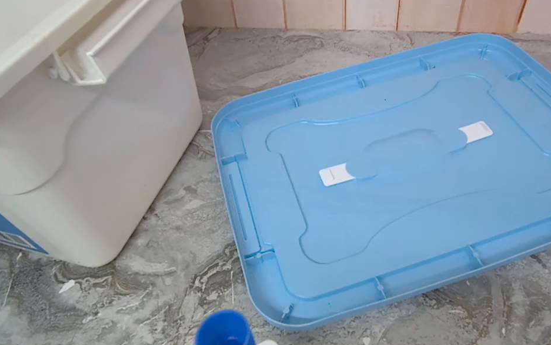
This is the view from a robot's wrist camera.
Taking depth into account, pixel (45, 76) and the blue lid near (434, 170) are 29.0 cm apart.
The depth of pixel (206, 29) is 55.8 cm.
Behind pixel (33, 35), at a greater camera distance, sits the blue lid near (434, 170), by 12.6 cm.
